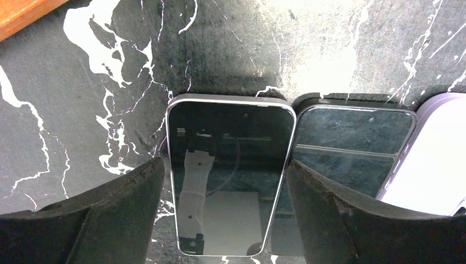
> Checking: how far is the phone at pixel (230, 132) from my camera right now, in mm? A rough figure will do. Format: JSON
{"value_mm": 134}
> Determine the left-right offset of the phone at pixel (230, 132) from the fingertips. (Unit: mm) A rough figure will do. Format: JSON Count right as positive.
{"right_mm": 3}
